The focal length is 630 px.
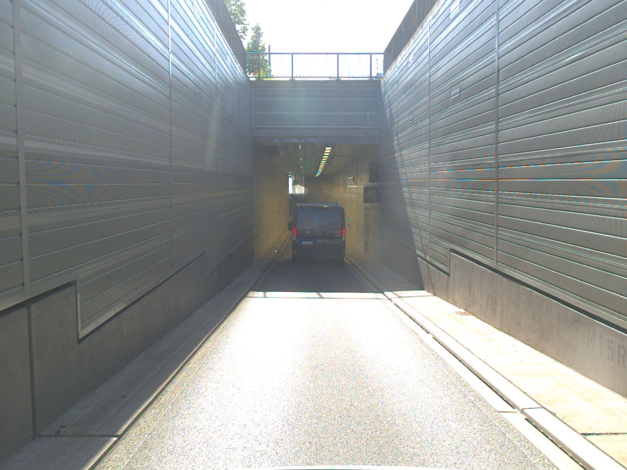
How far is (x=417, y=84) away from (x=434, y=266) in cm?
468

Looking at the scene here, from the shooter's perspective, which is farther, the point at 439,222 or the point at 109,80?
the point at 439,222

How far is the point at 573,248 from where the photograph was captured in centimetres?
687

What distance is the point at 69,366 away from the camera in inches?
207

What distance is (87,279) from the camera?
5.69 meters

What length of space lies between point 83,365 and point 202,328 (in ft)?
12.1

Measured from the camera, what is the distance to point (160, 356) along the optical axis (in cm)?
734

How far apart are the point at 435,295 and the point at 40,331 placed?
10.1 meters

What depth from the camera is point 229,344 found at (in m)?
8.23

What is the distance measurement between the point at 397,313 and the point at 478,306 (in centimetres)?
145

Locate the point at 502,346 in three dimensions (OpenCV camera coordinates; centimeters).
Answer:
(241, 135, 805)

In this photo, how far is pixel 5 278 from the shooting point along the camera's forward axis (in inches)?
161

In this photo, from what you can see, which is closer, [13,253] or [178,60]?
[13,253]

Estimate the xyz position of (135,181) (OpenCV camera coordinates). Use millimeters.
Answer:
(-2042, -588, 7264)

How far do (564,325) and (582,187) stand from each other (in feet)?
5.08

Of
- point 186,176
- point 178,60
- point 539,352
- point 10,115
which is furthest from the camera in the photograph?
point 186,176

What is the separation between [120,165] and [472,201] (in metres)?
6.46

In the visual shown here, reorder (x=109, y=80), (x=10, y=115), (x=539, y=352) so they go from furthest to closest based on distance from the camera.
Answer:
(x=539, y=352), (x=109, y=80), (x=10, y=115)

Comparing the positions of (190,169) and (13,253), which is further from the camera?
(190,169)

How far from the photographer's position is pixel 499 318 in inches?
380

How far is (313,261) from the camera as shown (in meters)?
25.0

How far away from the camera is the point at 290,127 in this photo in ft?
79.4

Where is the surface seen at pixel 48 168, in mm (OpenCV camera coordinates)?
(-2017, -482, 4837)
